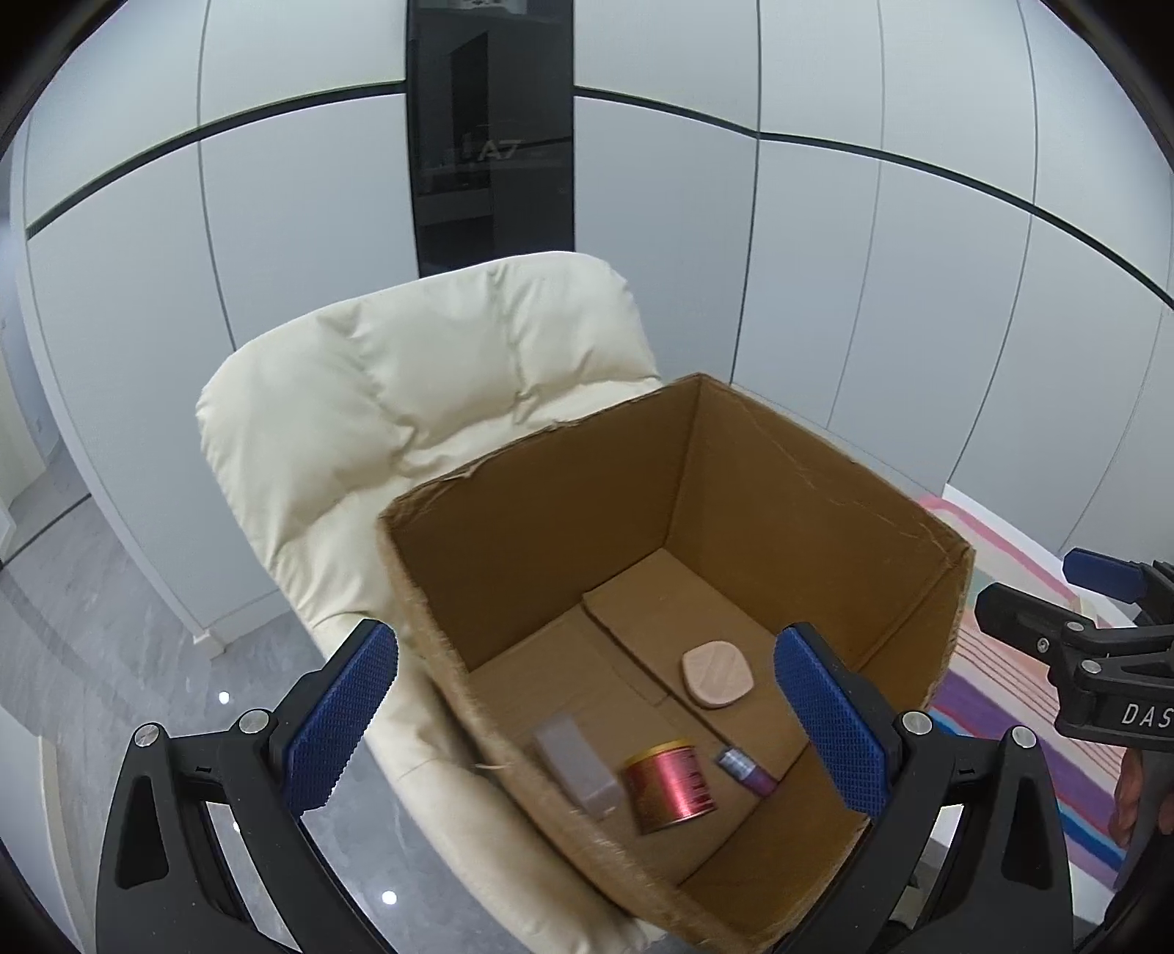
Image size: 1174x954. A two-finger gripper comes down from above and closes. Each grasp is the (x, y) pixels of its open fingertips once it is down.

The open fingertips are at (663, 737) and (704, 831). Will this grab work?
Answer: No

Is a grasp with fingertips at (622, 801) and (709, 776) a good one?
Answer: Yes

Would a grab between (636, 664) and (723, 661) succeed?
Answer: No

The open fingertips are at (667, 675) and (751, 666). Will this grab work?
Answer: Yes

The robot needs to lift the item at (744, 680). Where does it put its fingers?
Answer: [[671, 657], [755, 702]]

